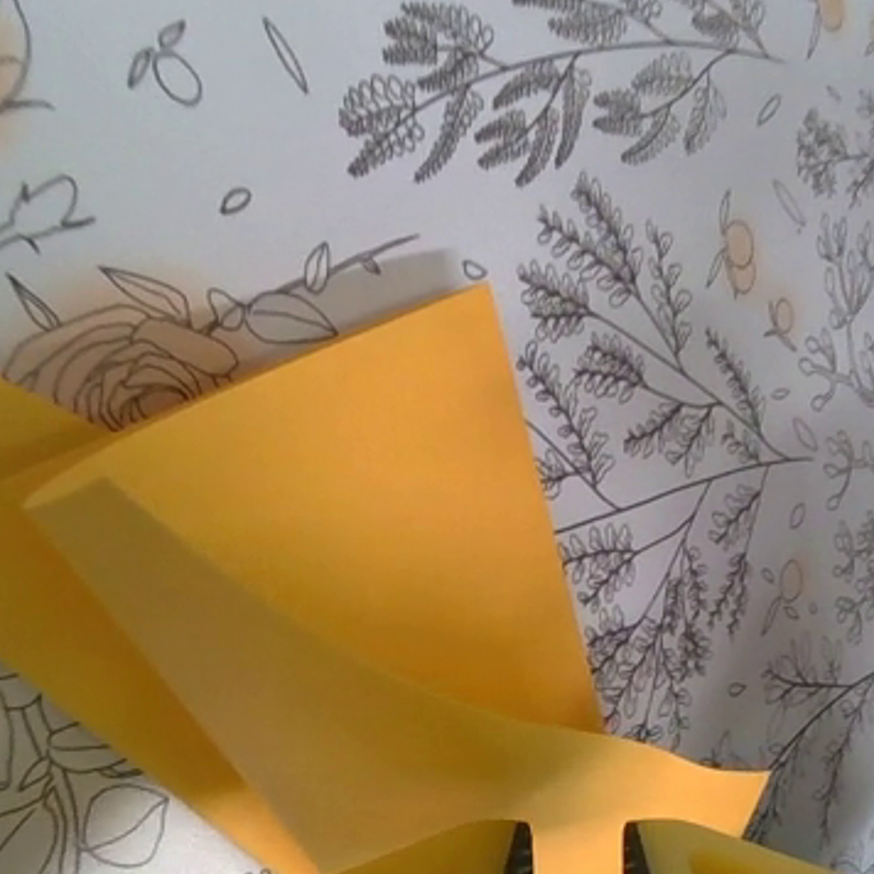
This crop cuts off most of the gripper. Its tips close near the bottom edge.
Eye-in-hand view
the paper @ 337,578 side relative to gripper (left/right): left
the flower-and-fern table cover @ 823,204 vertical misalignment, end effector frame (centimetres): up: 4
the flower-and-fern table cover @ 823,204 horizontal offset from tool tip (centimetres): right: 5
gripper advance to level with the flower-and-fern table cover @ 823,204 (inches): 6
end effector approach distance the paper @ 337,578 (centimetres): 3
